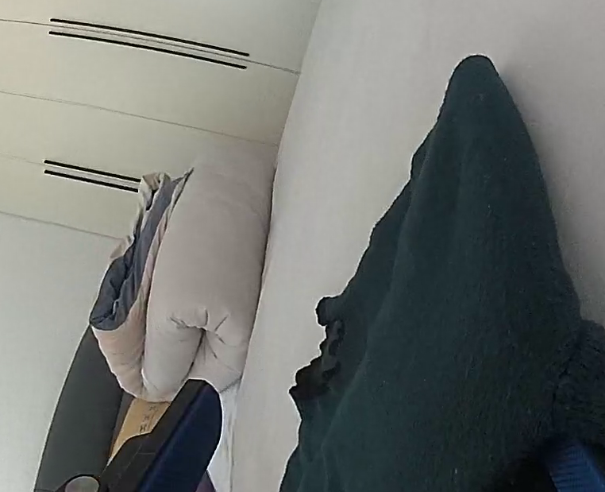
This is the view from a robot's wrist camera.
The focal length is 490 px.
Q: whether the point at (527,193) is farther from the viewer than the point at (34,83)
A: no
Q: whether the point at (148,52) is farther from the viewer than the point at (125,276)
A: yes
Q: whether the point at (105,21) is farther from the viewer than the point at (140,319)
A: yes
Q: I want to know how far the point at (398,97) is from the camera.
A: 0.35 meters
